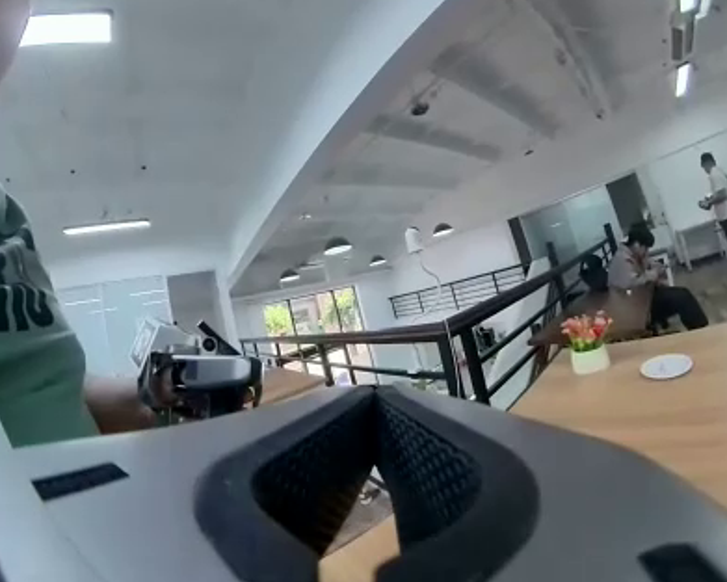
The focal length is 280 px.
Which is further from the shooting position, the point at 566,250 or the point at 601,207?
the point at 566,250

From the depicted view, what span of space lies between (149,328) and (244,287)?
6667 millimetres

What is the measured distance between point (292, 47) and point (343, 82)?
1.044 m

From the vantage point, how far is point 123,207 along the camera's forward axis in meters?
3.894

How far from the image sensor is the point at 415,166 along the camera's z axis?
18.249 feet

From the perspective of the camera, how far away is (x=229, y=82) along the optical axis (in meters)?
2.351

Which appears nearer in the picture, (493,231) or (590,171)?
(590,171)

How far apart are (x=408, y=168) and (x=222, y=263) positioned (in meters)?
4.213

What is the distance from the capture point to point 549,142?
5.061m

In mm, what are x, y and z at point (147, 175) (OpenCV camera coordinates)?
(-3340, -1652, 3498)

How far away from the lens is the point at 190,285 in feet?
15.289

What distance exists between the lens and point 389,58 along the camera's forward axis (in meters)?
0.945

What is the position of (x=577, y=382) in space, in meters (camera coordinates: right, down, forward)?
(0.665, 0.308, 0.744)

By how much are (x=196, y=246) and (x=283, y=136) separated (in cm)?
354.7

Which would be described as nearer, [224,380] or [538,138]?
[224,380]

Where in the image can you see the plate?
(666, 367)

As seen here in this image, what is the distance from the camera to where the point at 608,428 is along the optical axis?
48.4 cm

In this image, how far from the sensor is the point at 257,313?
6.542m
